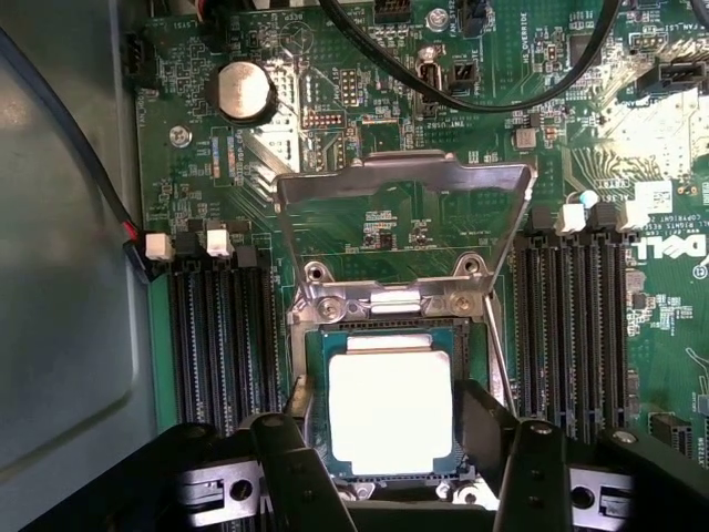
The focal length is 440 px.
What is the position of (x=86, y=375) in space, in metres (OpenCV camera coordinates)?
(-0.079, 0.031, 0.128)

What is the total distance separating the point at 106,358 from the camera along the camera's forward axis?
0.138 metres

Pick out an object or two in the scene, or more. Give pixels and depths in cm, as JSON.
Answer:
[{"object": "circuit board", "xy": [332, 67], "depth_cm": 15.6}, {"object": "chip", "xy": [391, 413], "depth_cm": 13.4}]

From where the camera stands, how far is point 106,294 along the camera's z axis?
14.0cm

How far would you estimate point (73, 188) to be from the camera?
0.127 metres

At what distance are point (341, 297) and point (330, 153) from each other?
2.05 inches

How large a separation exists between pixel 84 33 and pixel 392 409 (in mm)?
151

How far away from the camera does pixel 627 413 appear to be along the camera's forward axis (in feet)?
0.505

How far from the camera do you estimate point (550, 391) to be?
0.508 ft

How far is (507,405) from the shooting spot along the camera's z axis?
0.155 meters

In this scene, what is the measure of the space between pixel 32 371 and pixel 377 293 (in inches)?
3.95

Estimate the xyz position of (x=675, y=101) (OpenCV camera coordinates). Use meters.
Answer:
(0.114, -0.060, 0.153)

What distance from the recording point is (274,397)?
0.513 feet

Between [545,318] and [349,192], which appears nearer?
[349,192]

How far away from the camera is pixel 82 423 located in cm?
12.5

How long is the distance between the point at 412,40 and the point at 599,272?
106 mm

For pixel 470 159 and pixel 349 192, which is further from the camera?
pixel 470 159

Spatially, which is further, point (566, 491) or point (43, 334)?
point (43, 334)
